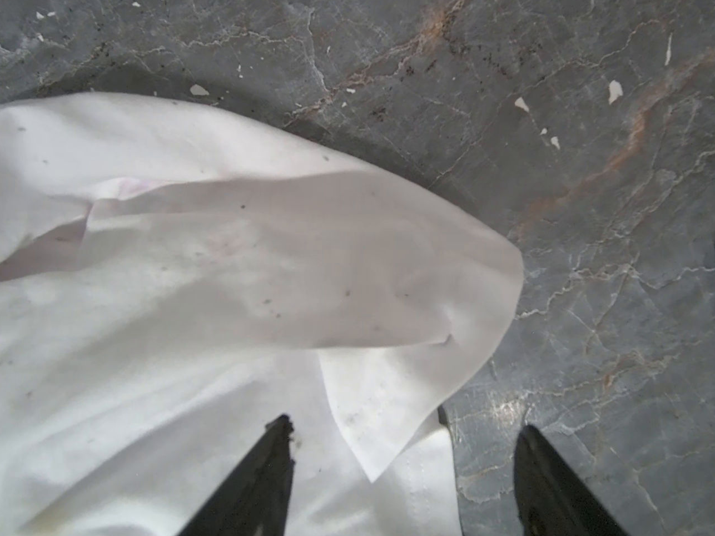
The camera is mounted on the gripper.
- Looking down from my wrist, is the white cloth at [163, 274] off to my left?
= Yep
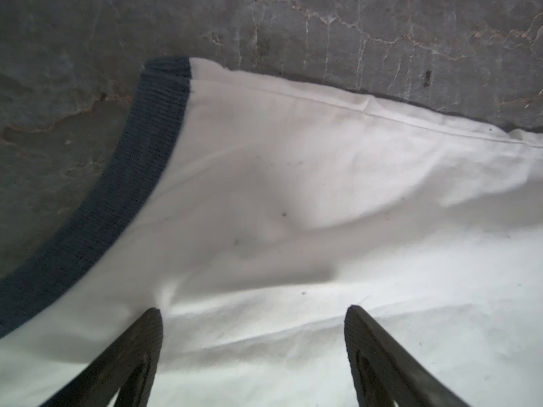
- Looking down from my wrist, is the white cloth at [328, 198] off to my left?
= Nope
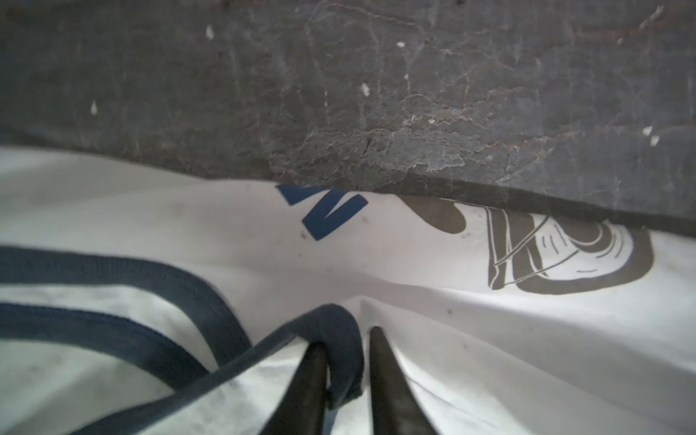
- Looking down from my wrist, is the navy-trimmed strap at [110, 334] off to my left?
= Yep
